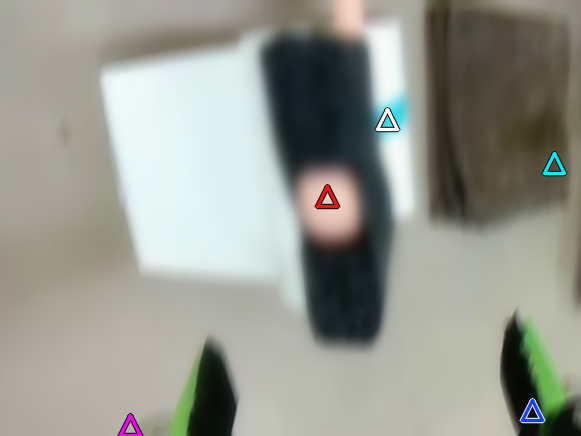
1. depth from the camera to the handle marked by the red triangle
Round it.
12 centimetres
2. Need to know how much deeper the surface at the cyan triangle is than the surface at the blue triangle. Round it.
28 centimetres
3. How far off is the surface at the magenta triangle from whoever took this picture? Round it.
27 centimetres
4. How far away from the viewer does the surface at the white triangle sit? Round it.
23 centimetres
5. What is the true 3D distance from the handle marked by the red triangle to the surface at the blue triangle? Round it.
7 centimetres
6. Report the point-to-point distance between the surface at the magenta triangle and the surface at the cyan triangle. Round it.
38 centimetres
